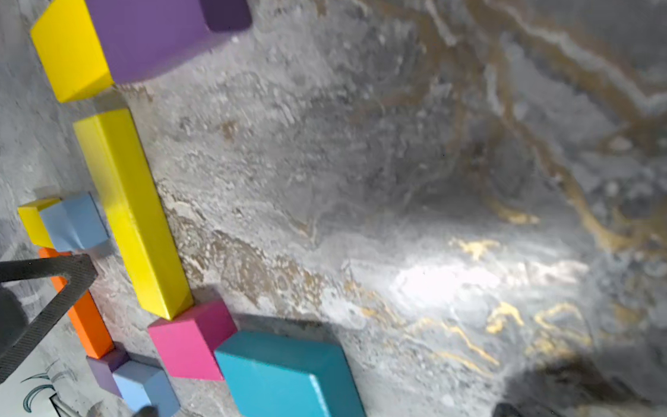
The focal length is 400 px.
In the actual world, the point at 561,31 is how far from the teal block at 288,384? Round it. 12 cm
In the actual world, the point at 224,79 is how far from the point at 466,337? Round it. 10 cm
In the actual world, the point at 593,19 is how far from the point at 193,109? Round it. 12 cm
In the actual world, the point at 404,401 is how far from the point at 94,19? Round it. 15 cm
